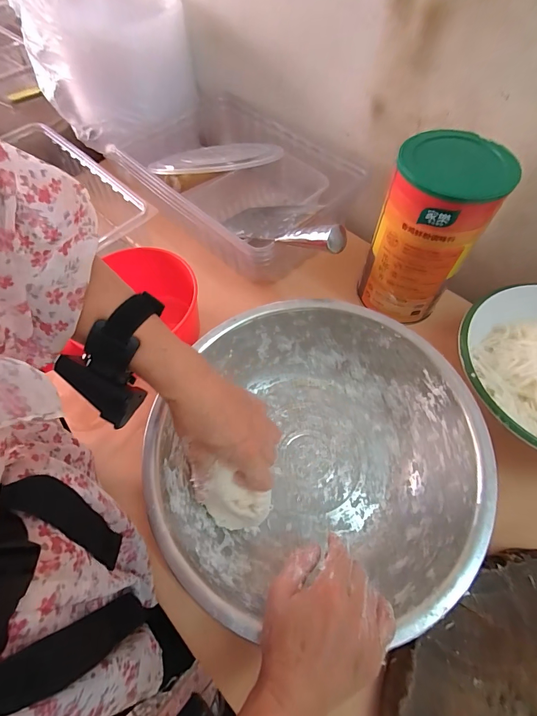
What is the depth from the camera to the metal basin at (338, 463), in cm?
39.4
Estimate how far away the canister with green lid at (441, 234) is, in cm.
45.7
